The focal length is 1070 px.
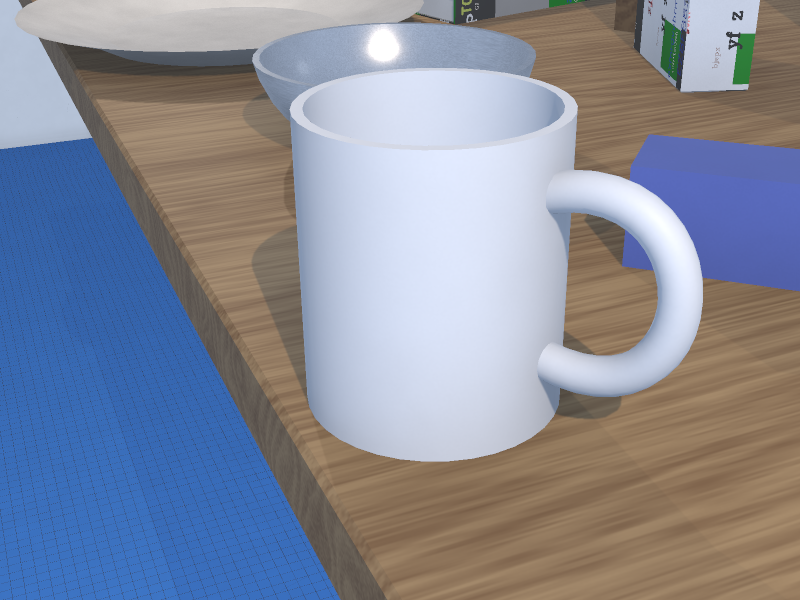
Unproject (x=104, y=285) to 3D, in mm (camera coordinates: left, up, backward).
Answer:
(687, 34, -2481)

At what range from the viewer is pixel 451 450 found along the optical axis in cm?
26.1

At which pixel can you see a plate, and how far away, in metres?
[196,25], 0.690 metres

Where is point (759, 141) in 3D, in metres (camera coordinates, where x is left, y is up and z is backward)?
(-0.161, 0.071, -0.478)

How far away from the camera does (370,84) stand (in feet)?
0.926

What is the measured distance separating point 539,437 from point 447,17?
49.0 cm

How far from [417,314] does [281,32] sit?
0.464m

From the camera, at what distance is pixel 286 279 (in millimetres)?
356

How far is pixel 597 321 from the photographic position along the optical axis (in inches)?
12.85

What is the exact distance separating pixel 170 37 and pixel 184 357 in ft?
5.139

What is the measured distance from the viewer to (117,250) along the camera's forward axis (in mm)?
2660

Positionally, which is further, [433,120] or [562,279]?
[433,120]

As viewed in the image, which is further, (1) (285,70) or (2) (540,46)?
(2) (540,46)

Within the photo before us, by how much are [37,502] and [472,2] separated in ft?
4.386

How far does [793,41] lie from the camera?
646 millimetres

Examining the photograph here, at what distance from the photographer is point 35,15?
0.657 m

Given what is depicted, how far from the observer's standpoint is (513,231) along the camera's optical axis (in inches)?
9.43

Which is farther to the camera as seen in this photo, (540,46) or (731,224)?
(540,46)
